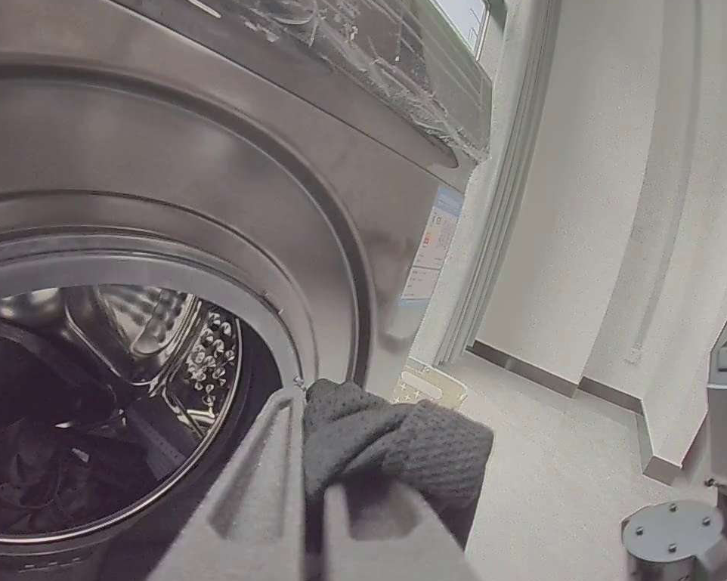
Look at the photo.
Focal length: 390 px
Looking through the camera, the spot at x=76, y=104 is about 11.0 centimetres away.
A straight line from the spot at x=76, y=104 to the spot at x=66, y=338 would be 40.4 centimetres long.
The spot at x=166, y=19 lies at roughly 11.2 centimetres from the camera.
The depth of the spot at x=72, y=139 is 11.7 centimetres.
